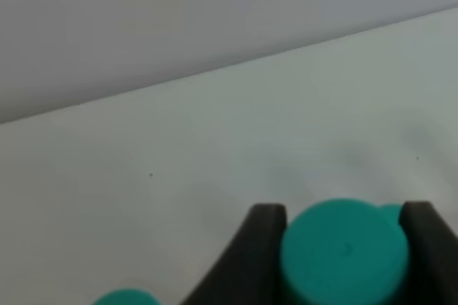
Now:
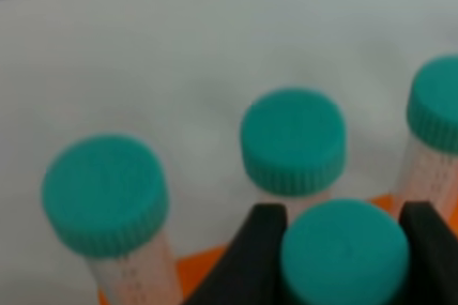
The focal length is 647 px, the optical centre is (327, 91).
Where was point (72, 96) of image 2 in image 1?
[74, 209]
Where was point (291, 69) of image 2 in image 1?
[270, 174]
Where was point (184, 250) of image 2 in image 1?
out of view
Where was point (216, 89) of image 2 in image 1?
[203, 196]
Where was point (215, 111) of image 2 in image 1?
[202, 218]
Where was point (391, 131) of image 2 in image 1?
hidden
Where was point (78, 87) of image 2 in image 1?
[80, 199]
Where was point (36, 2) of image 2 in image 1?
[42, 120]
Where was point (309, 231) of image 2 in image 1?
moved
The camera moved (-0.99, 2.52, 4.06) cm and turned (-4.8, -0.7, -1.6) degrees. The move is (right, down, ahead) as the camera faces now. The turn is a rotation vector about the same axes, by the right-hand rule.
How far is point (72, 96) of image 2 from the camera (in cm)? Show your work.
In image 1: (74, 209)
Lens distortion: small
With the camera's turn undone = (74, 209) rotated by (4.8, 0.7, 1.6) degrees = (83, 146)
Shift in y = 146 - 96 = 50 px
Pixels from centre = 146 - 91 = 55 px
Depth = (focal length · move down - pixels from centre · move ahead) / shift = (647 · 2.52 - 55 · 4.06) / 50 = (1630.44 - 223.3) / 50 = 1407.14 / 50 = 28.1 cm
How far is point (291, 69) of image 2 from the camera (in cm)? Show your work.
In image 1: (270, 174)
Lens distortion: small
With the camera's turn undone = (270, 174) rotated by (4.8, 0.7, 1.6) degrees = (277, 118)
Shift in y = 118 - 69 = 49 px
Pixels from centre = 118 - 91 = 27 px
Depth = (focal length · move down - pixels from centre · move ahead) / shift = (647 · 2.52 - 27 · 4.06) / 49 = (1630.44 - 109.62) / 49 = 1520.82 / 49 = 31.0 cm
